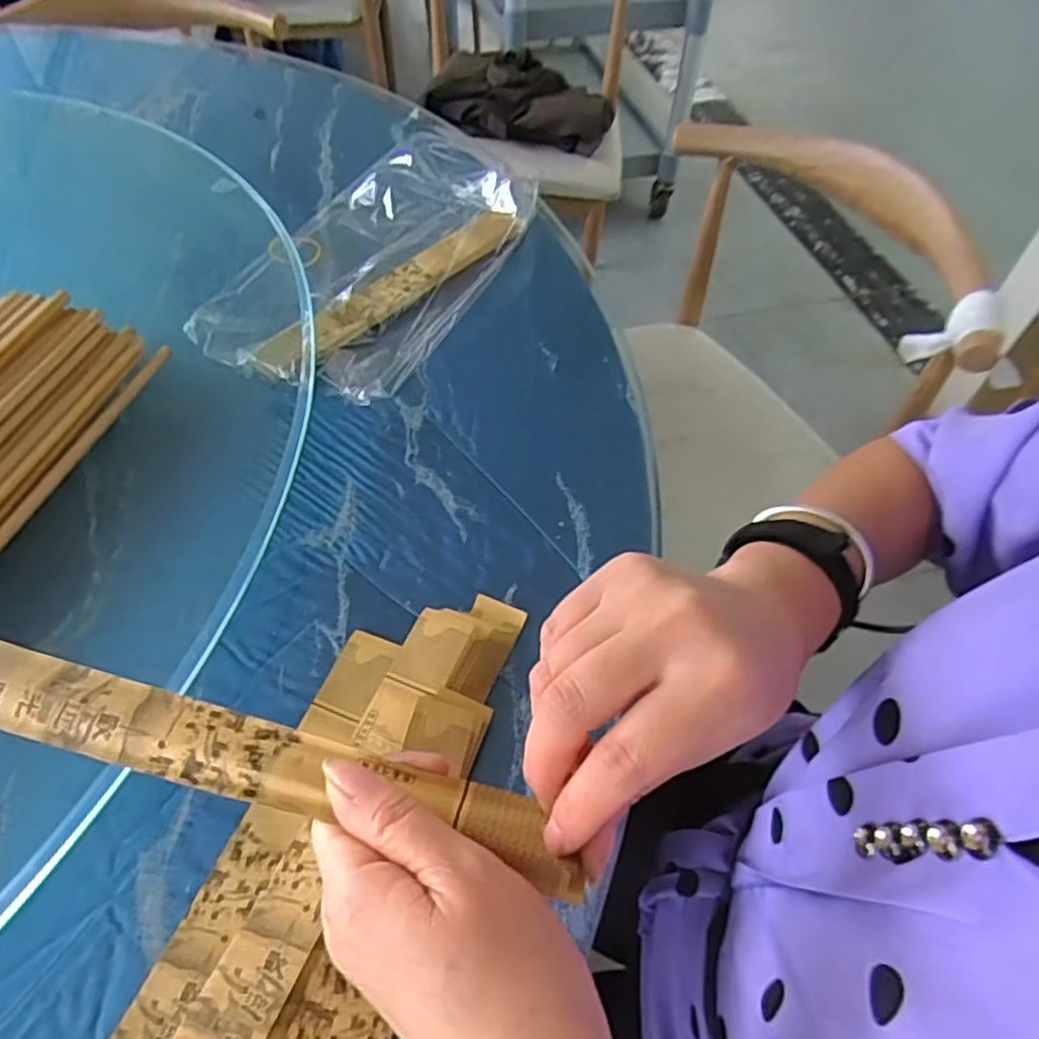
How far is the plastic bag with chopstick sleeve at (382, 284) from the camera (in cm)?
54.6
